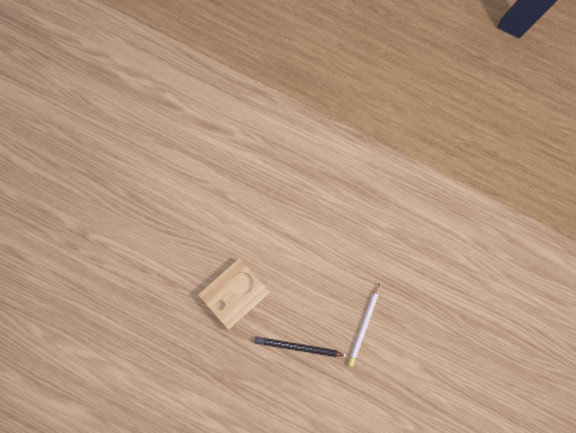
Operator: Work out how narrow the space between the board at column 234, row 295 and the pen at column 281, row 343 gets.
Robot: 0.033 metres
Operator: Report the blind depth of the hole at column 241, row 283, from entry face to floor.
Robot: 0.006 metres
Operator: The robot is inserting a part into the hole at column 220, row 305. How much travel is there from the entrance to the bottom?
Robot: 0.009 metres
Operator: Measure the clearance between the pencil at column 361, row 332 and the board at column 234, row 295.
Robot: 0.142 metres
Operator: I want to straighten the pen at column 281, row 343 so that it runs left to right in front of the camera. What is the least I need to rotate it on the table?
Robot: 8 deg
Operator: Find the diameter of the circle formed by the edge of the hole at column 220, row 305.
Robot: 0.014 metres
